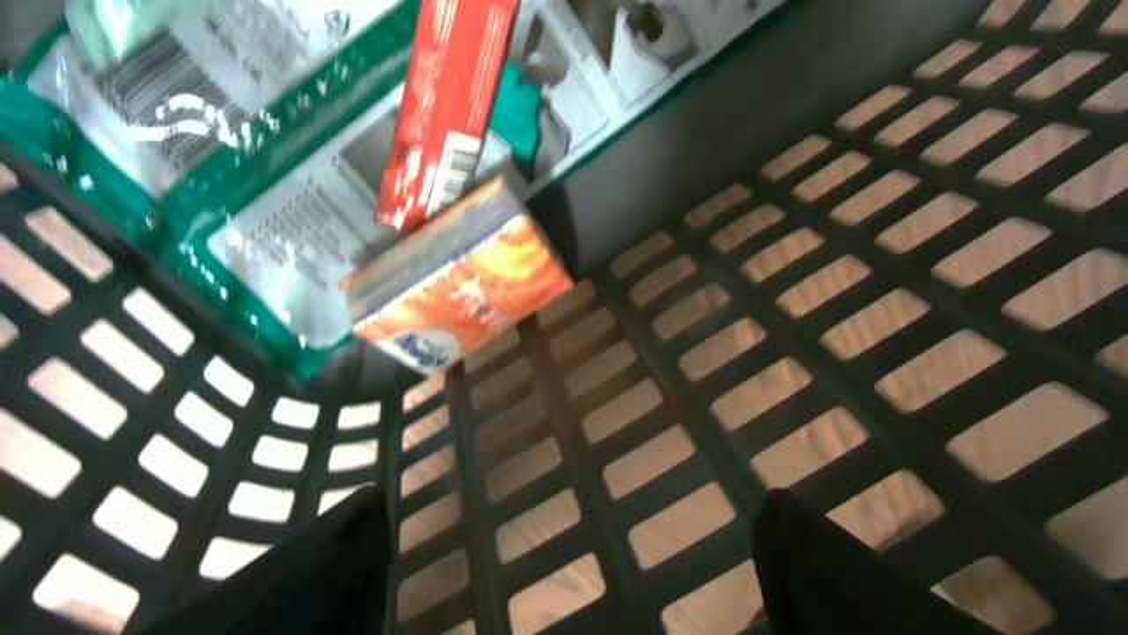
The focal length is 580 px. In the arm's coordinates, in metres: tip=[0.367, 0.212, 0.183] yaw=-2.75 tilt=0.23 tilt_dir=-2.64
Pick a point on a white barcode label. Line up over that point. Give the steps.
White barcode label: at (464, 147)
Spot straight below the gripper: (487, 270)
Error right in the image ≈ -0.004 m
Error up in the image ≈ 0.040 m
Image right, in the arm's axes = (cos(yaw), sin(yaw)) = (cos(-2.75), sin(-2.75)) = (-0.924, -0.382)
Image up, in the arm's axes = (-sin(yaw), cos(yaw)) = (0.382, -0.924)
Move = error right × image right + error up × image up = -0.004 × (-0.924, -0.382) + 0.040 × (0.382, -0.924) = (0.019, -0.035) m
Target = tip + move = (0.367, 0.212) + (0.019, -0.035) = (0.386, 0.177) m
Length of the move = √(0.019² + (-0.035)²) = 0.040 m
Lined up before moving (within 0.02 m)? 0.040 ≥ 0.02, so no
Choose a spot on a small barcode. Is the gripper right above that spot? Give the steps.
Small barcode: at (159, 76)
Spot straight below the gripper: (487, 270)
Error right in the image ≈ -0.101 m
Error up in the image ≈ 0.063 m
Image right, in the arm's axes = (cos(yaw), sin(yaw)) = (cos(-2.75), sin(-2.75)) = (-0.924, -0.382)
Image up, in the arm's axes = (-sin(yaw), cos(yaw)) = (0.382, -0.924)
Move = error right × image right + error up × image up = -0.101 × (-0.924, -0.382) + 0.063 × (0.382, -0.924) = (0.117, -0.020) m
Target = tip + move = (0.367, 0.212) + (0.117, -0.020) = (0.484, 0.192) m
Length of the move = √(0.117² + (-0.020)²) = 0.119 m
Lined up (within 0.02 m)? 0.119 ≥ 0.02, so no
